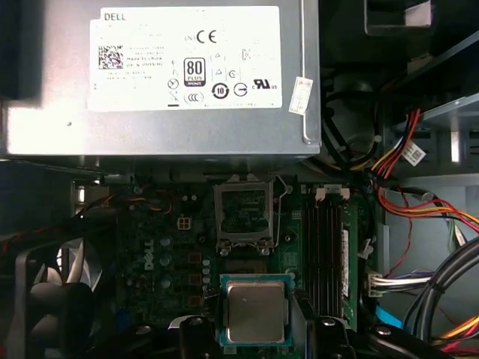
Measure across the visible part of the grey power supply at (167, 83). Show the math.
Real span ≈ 12.2 cm
Edges: (20, 83), (319, 83)
Span in the image = 319 - 20 = 299 px
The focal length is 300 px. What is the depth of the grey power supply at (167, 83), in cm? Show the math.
Distance from the camera = focal length · real span / span in the image = 300 · 12.2 / 299 = 12.2 cm
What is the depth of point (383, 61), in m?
0.26
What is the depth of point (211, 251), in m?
0.26
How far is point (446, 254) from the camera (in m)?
0.27
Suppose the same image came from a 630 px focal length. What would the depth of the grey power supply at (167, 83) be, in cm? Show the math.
Distance from the camera = focal length · real span / span in the image = 630 · 12.2 / 299 = 25.7 cm
